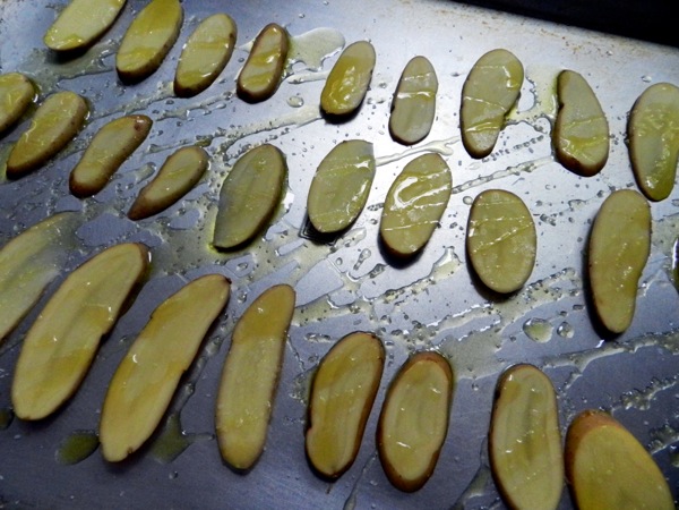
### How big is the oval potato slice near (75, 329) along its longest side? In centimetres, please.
8.6

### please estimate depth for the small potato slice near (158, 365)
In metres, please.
0.400

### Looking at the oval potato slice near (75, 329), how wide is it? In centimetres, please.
2.7

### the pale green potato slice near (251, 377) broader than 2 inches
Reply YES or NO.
NO

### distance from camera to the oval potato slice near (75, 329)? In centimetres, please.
41.1

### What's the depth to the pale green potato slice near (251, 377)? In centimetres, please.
39.8

